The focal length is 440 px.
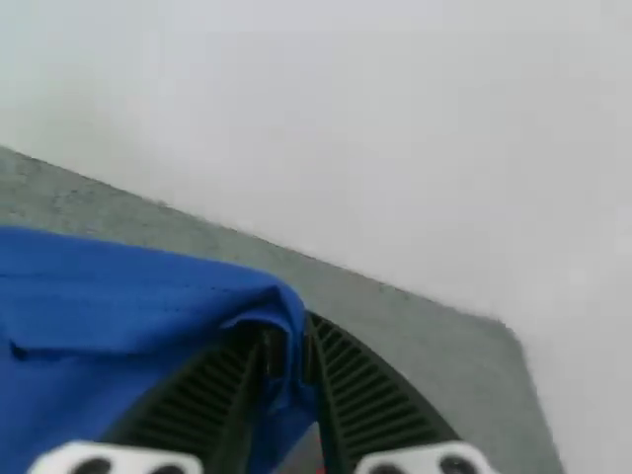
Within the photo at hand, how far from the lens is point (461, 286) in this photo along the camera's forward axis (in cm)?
60.6

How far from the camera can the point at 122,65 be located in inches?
15.34

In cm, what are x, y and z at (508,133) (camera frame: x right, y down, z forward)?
(18.1, -10.3, 44.4)

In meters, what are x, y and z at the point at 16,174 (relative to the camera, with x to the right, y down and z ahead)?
(-0.285, -0.058, 0.410)

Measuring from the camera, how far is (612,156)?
466 mm

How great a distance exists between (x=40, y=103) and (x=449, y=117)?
38.1 cm

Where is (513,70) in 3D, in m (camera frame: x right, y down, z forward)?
(0.167, -0.149, 0.399)

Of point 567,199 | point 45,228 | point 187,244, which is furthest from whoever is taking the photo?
point 567,199

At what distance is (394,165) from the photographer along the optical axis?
469 mm

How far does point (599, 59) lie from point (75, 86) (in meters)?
0.47

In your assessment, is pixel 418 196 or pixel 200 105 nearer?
pixel 200 105

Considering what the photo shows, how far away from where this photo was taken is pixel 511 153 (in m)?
0.46

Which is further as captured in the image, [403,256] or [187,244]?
[403,256]

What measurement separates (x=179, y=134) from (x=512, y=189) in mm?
356

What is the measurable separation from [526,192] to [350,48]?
256 mm

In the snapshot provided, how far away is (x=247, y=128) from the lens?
434 millimetres

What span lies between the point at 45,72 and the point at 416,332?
1.488 feet

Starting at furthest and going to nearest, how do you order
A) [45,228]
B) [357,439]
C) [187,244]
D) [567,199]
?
[567,199] → [187,244] → [45,228] → [357,439]

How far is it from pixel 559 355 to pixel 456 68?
38.6 centimetres

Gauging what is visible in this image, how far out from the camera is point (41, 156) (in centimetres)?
44.4

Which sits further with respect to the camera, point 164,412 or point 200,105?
point 200,105

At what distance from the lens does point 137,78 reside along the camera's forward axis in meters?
0.40

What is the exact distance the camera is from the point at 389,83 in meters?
0.41
